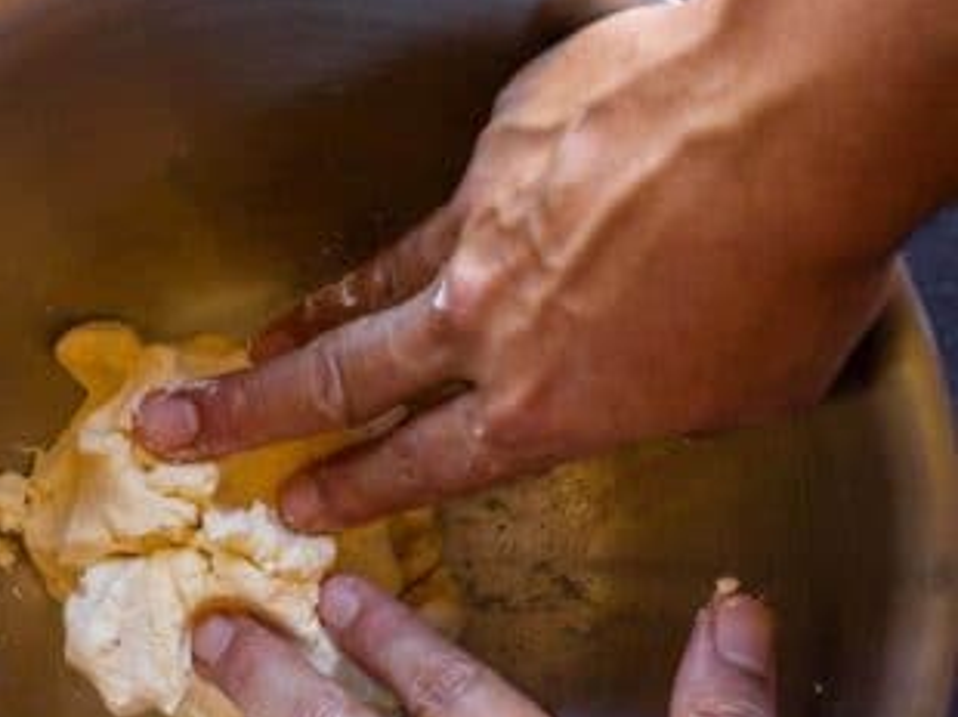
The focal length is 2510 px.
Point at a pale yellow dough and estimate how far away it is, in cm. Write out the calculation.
Position in the image: (183, 536)
Edge pixels: (35, 455), (455, 622)
Span in pixels = √((455 − 35)² + (622 − 455)²) = 452 px
Actual span ≈ 11.5 cm
Depth = focal length × actual span / span in pixels = 2510 × 11.5 / 452 = 63.9 cm
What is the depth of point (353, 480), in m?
0.612
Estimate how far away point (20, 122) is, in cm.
58.5
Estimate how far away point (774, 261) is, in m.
0.525
